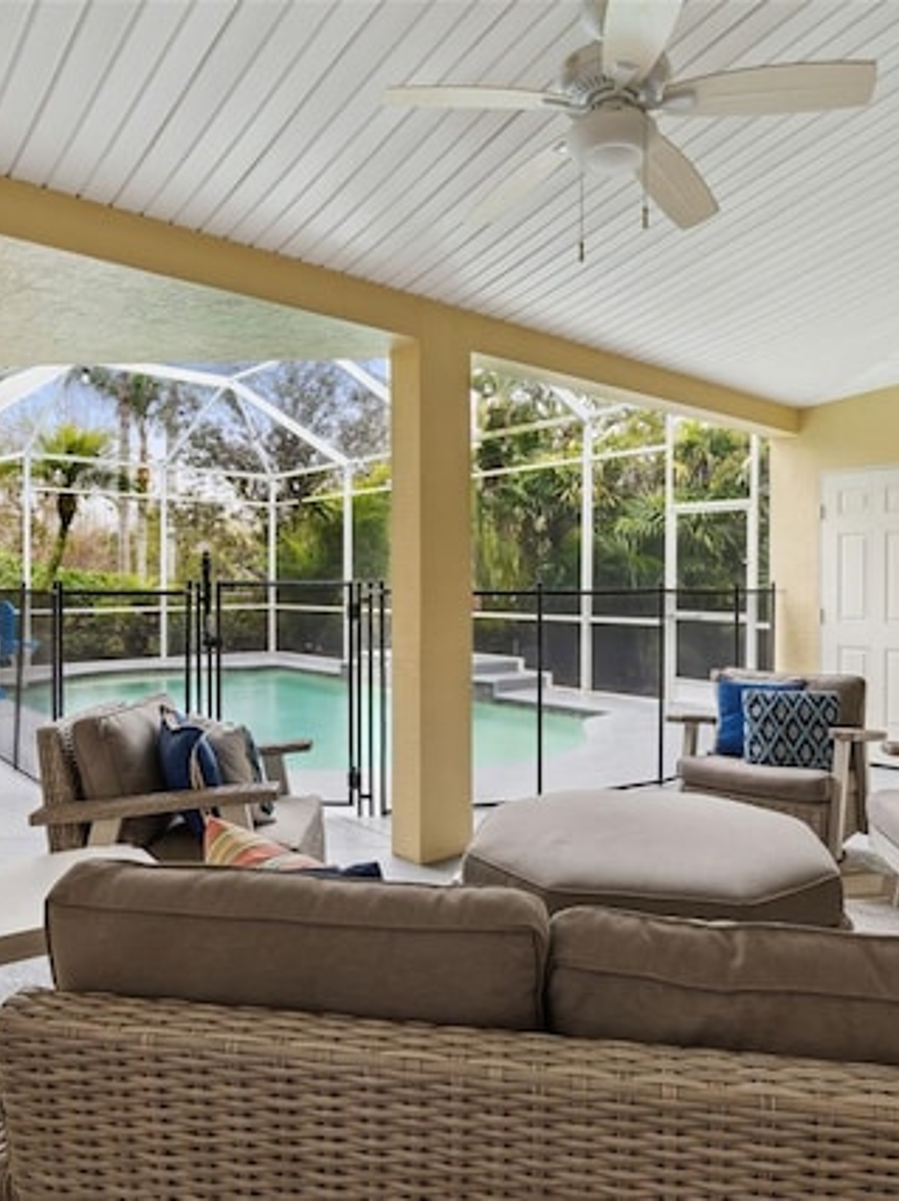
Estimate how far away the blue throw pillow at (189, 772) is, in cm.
278.1
